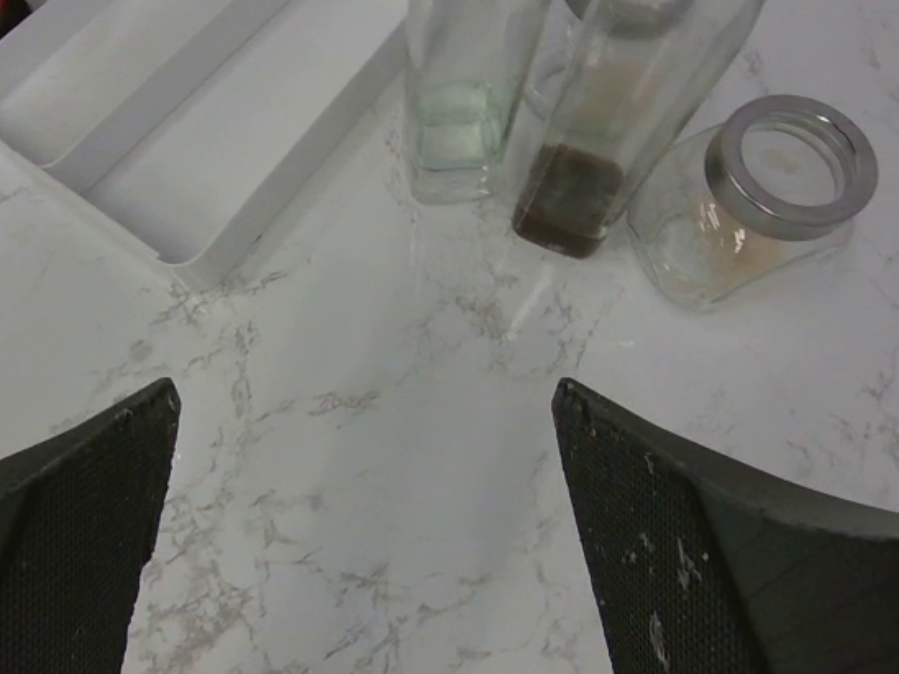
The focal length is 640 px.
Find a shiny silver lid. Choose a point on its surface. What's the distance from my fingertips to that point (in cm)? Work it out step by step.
Where the fingertips would meet: at (362, 394), depth ≈ 14.9 cm
Shiny silver lid: at (737, 179), depth ≈ 28.1 cm
Forward = object depth - fingertip depth = 28.1 - 14.9 = 13.2 cm
Right of the fingertips ≈ 16.4 cm
Down from the fingertips ≈ -7.6 cm
Total distance = sqrt(forward^2 + right^2 + down^2) = sqrt(13.2^2 + 16.4^2 + (-7.6)^2) = 22.4 cm
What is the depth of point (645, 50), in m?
0.230
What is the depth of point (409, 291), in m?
0.380
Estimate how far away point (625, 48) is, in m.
0.233
